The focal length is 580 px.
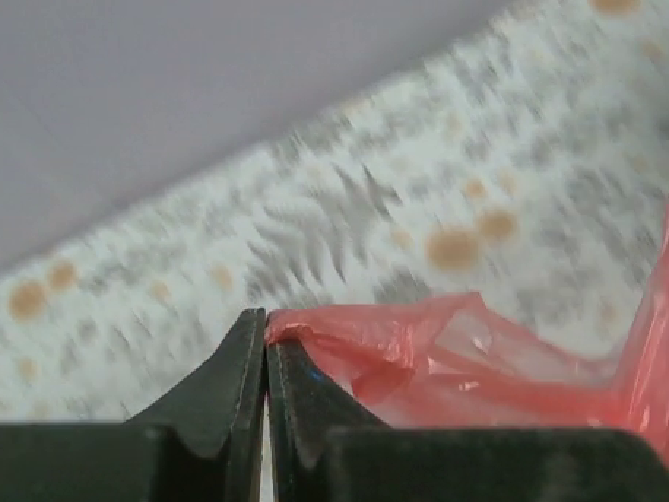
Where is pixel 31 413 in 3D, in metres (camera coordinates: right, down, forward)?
(-0.260, 0.140, 0.463)

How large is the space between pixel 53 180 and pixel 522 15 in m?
0.458

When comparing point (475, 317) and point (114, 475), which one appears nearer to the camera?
point (114, 475)

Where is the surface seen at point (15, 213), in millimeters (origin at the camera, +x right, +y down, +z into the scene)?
(-288, -34, 488)

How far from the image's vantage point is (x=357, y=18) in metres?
0.500

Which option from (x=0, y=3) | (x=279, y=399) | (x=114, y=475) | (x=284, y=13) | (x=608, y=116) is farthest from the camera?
(x=608, y=116)

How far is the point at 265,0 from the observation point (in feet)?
1.454

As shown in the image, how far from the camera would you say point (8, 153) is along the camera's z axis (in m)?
0.436

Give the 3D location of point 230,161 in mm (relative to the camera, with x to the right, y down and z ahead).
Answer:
(-100, -86, 542)

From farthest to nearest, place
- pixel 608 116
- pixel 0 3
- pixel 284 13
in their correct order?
pixel 608 116 → pixel 284 13 → pixel 0 3

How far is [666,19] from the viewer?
532mm

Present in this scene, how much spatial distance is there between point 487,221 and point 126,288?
0.316 m

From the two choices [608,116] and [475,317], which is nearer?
[475,317]

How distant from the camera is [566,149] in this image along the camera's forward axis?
19.41 inches

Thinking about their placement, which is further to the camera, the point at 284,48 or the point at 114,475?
the point at 284,48

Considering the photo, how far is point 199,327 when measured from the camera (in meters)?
0.474

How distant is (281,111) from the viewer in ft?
1.781

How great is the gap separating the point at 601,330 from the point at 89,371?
40.4 centimetres

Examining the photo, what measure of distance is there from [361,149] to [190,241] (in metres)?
0.176

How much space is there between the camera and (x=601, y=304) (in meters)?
0.436

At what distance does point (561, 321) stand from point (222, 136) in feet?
1.076

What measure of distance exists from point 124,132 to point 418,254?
268 millimetres

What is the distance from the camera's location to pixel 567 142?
495mm
